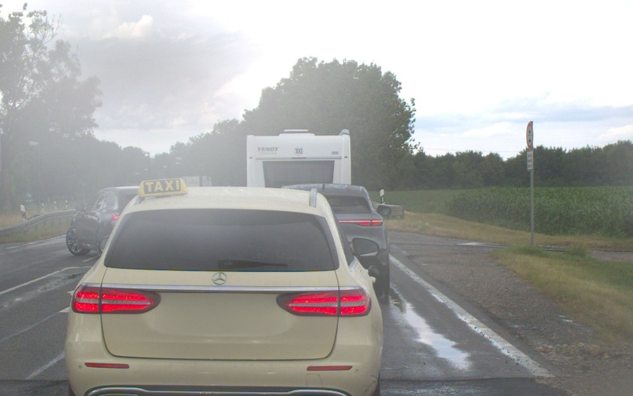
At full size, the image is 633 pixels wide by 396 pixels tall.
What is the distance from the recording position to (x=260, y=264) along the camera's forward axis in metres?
7.78

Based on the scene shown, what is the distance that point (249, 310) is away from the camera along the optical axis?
7730 millimetres

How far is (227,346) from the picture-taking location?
7682 mm

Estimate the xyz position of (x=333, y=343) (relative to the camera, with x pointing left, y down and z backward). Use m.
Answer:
(-0.09, 0.76, -7.72)

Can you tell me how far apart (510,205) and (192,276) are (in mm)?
64804

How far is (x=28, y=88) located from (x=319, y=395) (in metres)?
68.0

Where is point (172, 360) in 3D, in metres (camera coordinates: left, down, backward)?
(0.76, 0.85, -7.72)

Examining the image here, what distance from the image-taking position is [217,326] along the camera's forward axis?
7.76m

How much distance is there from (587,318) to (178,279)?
34.4 feet

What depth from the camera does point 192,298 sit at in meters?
7.73

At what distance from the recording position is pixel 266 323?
7699 millimetres

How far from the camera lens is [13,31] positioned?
61.9 m

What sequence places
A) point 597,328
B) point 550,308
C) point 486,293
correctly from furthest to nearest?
point 486,293 > point 550,308 > point 597,328

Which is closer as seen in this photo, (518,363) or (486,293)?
(518,363)

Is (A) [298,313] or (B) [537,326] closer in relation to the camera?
(A) [298,313]

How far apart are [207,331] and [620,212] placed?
40.2 meters

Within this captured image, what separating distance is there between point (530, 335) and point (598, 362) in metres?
2.74

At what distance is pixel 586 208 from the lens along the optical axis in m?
52.1

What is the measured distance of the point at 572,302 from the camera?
1963 cm

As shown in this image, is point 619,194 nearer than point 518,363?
No

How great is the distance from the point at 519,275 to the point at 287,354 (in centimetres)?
1857

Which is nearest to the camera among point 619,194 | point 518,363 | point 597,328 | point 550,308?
point 518,363

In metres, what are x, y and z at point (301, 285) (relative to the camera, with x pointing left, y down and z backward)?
(0.08, 0.46, -7.76)
